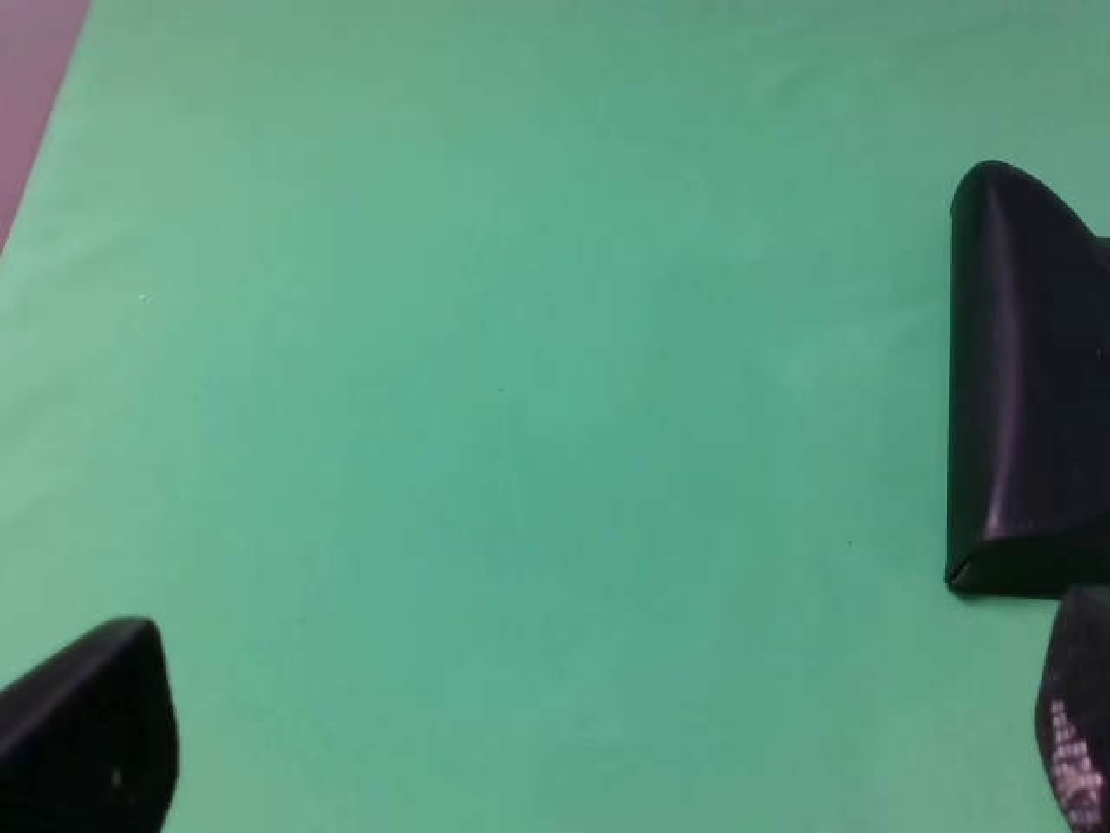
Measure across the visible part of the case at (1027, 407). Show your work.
Actual size ~ 15.7 cm
Edges: (1027, 174), (1027, 596)
Size in the image = 596 - 174 = 422 px
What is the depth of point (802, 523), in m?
0.369
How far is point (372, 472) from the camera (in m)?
0.384
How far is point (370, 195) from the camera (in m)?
0.461
